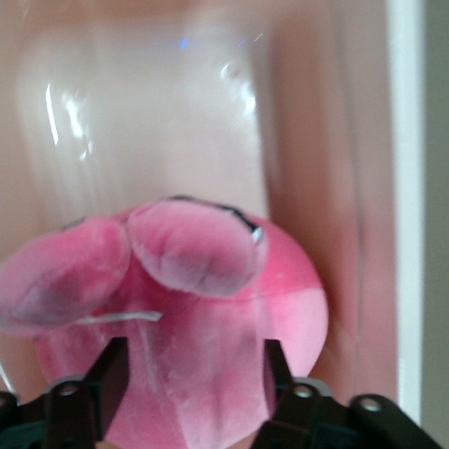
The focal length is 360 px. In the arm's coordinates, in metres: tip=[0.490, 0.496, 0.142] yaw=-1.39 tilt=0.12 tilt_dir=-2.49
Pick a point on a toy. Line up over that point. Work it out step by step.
Toy: at (201, 309)
Spot straight below the gripper: (198, 347)
Gap right in the picture ≈ 0.002 m
Gap up in the picture ≈ 0.018 m
Picture right, in the arm's axes = (cos(yaw), sin(yaw)) = (cos(-1.39), sin(-1.39)) = (0.180, -0.984)
Picture up, in the arm's axes = (-sin(yaw), cos(yaw)) = (0.984, 0.180)
Move = gap right × picture right + gap up × picture up = 0.002 × (0.180, -0.984) + 0.018 × (0.984, 0.180) = (0.018, 0.001) m
New position = tip + move = (0.490, 0.496) + (0.018, 0.001) = (0.508, 0.497) m
Length of the move = √(0.018² + 0.001²) = 0.018 m
Lined up already (within 0.02 m)? 0.018 < 0.02, so yes
